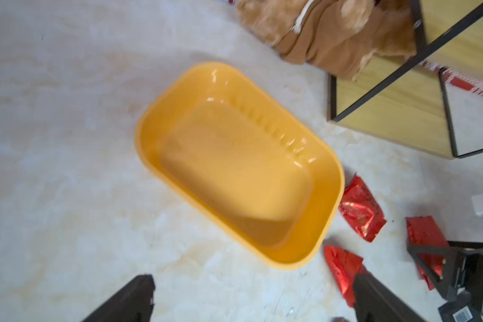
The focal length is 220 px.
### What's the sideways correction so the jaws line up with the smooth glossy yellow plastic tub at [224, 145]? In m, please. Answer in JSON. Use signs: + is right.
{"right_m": -0.04}

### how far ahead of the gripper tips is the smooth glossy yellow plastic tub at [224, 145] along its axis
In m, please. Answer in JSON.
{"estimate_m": 0.23}

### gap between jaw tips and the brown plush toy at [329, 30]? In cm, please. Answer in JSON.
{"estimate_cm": 32}

